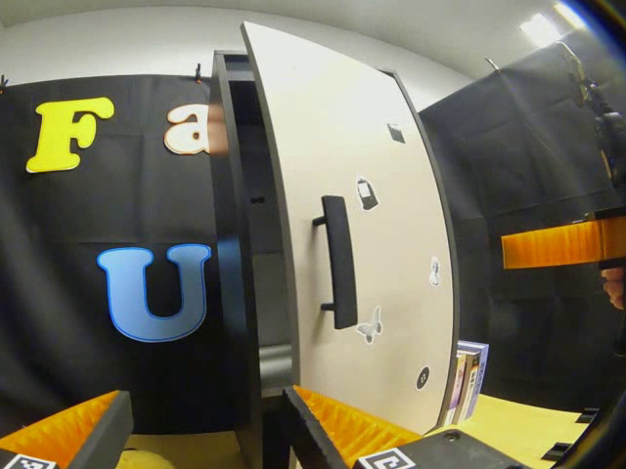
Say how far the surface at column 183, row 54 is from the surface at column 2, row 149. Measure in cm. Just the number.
90.7
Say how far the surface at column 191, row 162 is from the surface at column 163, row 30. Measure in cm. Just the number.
90.7
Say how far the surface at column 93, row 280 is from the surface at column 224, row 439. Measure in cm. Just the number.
72.8
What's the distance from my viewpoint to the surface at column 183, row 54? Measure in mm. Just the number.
1112
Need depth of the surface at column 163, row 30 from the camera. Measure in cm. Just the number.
110.7
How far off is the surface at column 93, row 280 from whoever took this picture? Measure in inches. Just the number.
29.5
